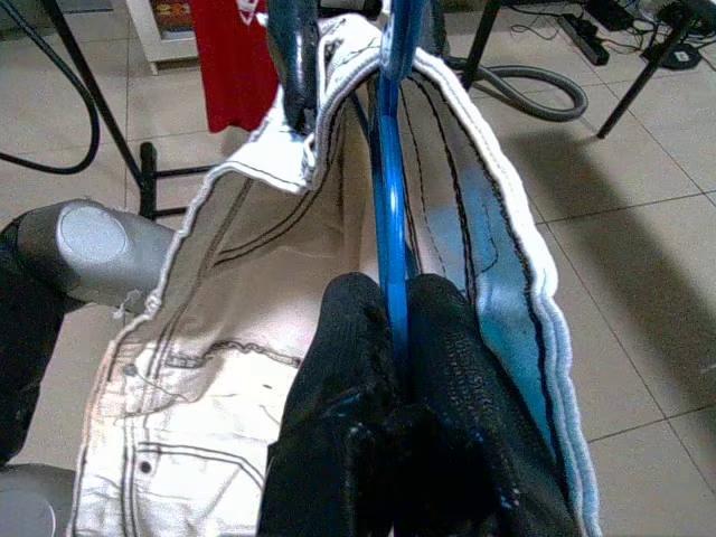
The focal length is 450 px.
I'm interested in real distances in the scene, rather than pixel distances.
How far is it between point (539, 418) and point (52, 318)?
388mm

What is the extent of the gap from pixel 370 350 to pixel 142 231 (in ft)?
1.25

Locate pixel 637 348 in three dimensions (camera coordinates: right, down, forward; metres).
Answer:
(0.619, 0.188, 0.989)

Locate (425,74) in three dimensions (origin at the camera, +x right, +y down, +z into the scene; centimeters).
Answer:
(1.2, -3.3, 7.9)

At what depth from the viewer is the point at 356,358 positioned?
0.212 ft

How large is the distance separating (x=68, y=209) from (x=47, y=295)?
69mm

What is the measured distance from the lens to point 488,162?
77 mm

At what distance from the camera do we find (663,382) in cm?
95.9

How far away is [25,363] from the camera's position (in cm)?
30.2

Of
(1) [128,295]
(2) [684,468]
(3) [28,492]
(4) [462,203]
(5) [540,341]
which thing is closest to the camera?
(5) [540,341]

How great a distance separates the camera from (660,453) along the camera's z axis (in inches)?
35.21

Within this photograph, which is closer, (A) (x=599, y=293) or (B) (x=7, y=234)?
(B) (x=7, y=234)

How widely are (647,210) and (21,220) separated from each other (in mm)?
1322

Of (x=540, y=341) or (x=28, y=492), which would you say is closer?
(x=540, y=341)

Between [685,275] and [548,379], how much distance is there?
127.2 cm

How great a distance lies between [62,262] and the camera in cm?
34.4

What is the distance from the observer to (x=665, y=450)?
2.947ft

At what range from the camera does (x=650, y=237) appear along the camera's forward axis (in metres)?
1.13

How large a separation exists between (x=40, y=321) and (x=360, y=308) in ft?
1.15

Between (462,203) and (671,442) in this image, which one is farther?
(671,442)

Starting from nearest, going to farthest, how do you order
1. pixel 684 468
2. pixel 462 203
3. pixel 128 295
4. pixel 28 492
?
pixel 462 203
pixel 28 492
pixel 128 295
pixel 684 468

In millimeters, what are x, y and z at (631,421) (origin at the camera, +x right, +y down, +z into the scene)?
(565, 325, 921)

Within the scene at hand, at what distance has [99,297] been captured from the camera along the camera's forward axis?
37.5 cm
